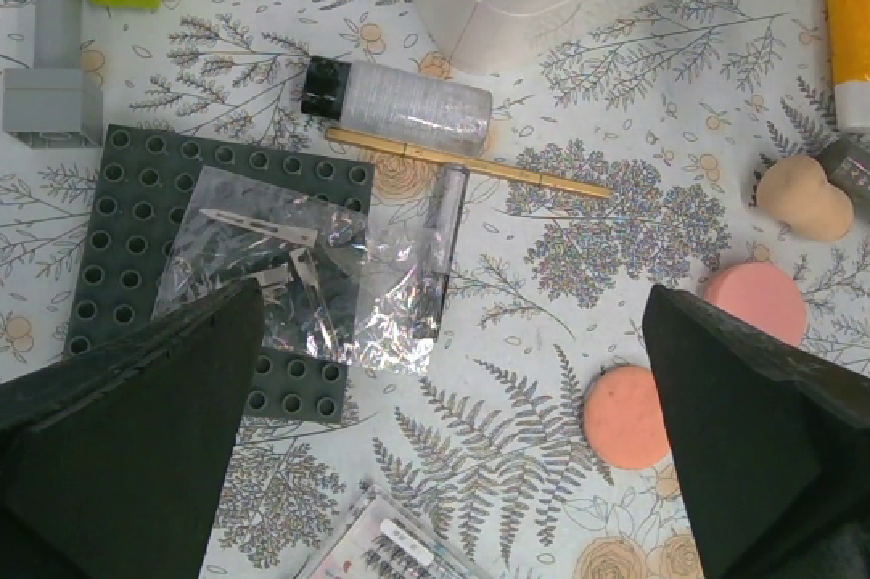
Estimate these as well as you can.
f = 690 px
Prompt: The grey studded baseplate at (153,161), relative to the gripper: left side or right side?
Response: left

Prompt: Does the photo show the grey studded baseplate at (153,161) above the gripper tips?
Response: yes

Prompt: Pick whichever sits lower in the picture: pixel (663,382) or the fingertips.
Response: pixel (663,382)

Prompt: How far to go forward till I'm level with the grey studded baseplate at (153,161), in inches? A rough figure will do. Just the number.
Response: 6

